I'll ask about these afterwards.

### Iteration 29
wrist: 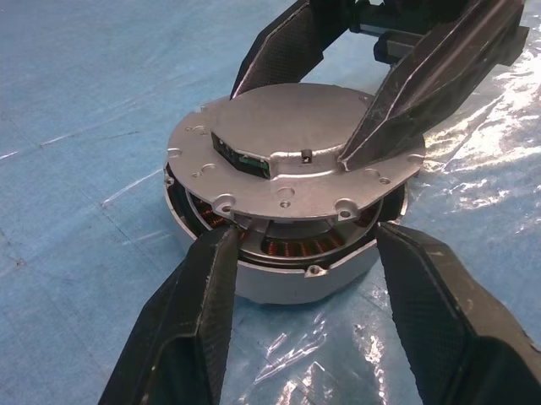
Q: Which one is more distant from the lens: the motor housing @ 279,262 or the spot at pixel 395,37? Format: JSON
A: {"estimate": "spot at pixel 395,37"}
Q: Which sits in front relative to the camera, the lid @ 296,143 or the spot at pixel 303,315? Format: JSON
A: {"estimate": "lid @ 296,143"}
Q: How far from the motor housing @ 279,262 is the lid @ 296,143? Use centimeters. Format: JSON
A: {"estimate_cm": 4.0}

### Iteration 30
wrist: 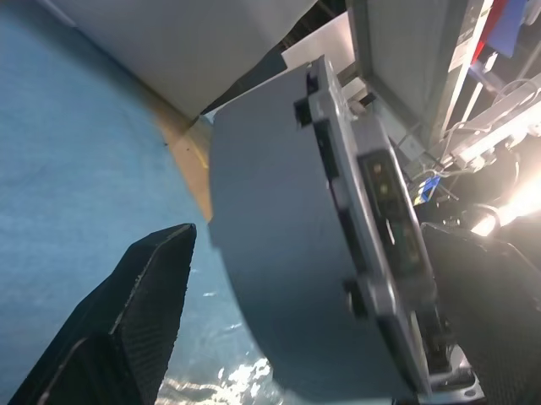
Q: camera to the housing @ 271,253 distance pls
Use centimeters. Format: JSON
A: {"estimate_cm": 7.5}
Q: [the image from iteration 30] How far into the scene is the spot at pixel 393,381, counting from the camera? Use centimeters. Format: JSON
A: {"estimate_cm": 7.8}
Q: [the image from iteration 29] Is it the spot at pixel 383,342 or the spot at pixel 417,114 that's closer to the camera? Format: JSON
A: {"estimate": "spot at pixel 417,114"}
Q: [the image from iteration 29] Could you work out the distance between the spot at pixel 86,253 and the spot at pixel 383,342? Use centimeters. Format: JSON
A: {"estimate_cm": 12.5}
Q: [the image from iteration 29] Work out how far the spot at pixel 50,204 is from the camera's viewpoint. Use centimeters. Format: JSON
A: {"estimate_cm": 15.5}
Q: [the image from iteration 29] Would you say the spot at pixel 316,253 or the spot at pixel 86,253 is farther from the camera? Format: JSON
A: {"estimate": "spot at pixel 86,253"}
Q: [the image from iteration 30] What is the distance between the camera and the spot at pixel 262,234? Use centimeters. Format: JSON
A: {"estimate_cm": 7.6}
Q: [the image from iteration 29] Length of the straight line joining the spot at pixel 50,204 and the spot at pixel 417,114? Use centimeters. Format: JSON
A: {"estimate_cm": 16.0}
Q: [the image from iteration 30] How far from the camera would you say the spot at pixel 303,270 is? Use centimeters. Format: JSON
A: {"estimate_cm": 7.3}
